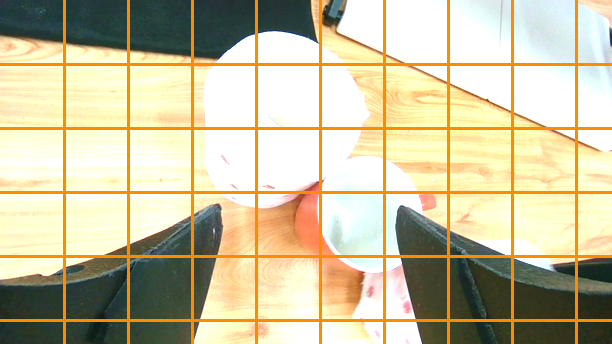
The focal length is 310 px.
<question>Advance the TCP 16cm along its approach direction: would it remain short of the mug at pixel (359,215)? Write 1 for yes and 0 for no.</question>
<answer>0</answer>
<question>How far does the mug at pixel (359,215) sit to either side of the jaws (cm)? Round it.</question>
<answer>right by 5</answer>
